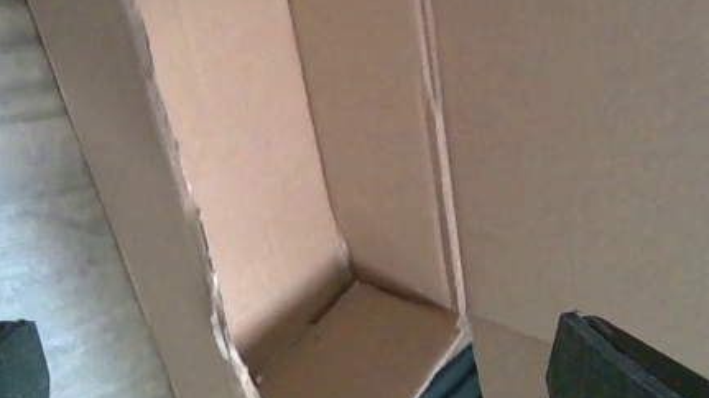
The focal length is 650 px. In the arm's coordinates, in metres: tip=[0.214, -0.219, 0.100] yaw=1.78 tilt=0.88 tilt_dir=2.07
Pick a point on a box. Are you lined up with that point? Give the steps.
Box: at (380, 66)
Going straight down, the gripper lands at: (1, 211)
Offset right in the image ~ 0.108 m
Offset up in the image ~ 0.027 m
Image right, in the arm's axes = (cos(yaw), sin(yaw)) = (cos(1.78), sin(1.78)) = (-0.208, 0.978)
Image up, in the arm's axes = (-sin(yaw), cos(yaw)) = (-0.978, -0.208)
Move = offset right * image right + offset up * image up = 0.108 * (-0.208, 0.978) + 0.027 * (-0.978, -0.208) = (-0.049, 0.100) m
Target = tip + move = (0.214, -0.219) + (-0.049, 0.100) = (0.165, -0.119) m
Distance to move = sqrt((-0.049)**2 + 0.100**2) = 0.111 m
Lined up (within 0.02 m)? 0.111 >= 0.02, so no
